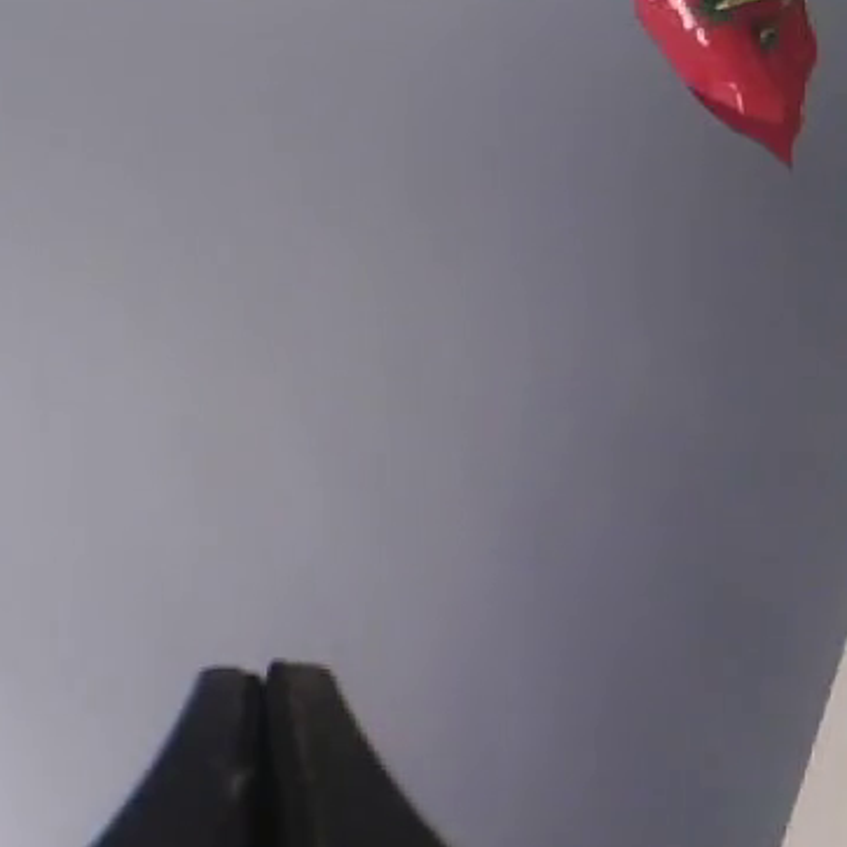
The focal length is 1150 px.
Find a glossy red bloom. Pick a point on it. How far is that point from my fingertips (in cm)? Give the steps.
Where the fingertips would meet: at (265, 747), depth ≈ 12.0 cm
Glossy red bloom: at (745, 57), depth ≈ 63.1 cm
Forward = object depth - fingertip depth = 63.1 - 12.0 = 51.1 cm
Right of the fingertips ≈ 25.8 cm
Down from the fingertips ≈ -24.0 cm
Distance = sqrt(forward^2 + right^2 + down^2) = sqrt(51.1^2 + 25.8^2 + (-24.0)^2) = 62.1 cm
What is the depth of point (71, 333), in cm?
69.9
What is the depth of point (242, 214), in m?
0.710
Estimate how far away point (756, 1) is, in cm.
62.5
